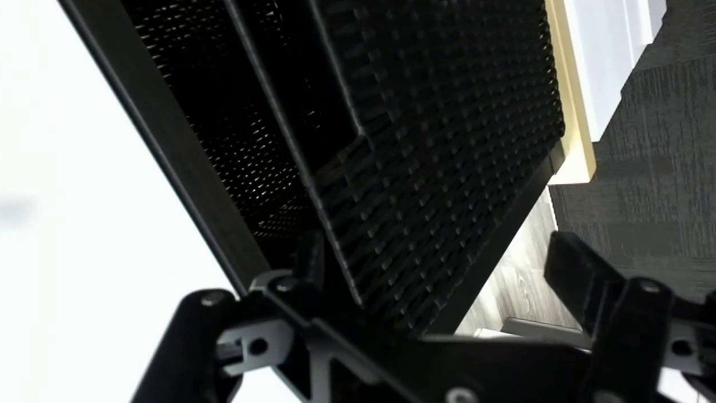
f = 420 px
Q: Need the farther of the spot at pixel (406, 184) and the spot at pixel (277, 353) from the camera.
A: That would be the spot at pixel (406, 184).
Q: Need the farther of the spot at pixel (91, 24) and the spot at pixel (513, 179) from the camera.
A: That would be the spot at pixel (513, 179).
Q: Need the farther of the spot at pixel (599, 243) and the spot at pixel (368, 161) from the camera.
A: That would be the spot at pixel (599, 243).
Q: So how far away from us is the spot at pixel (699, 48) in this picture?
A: Looks like 1022 millimeters.
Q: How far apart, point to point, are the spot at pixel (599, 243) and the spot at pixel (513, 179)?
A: Straight line: 1303 millimeters.
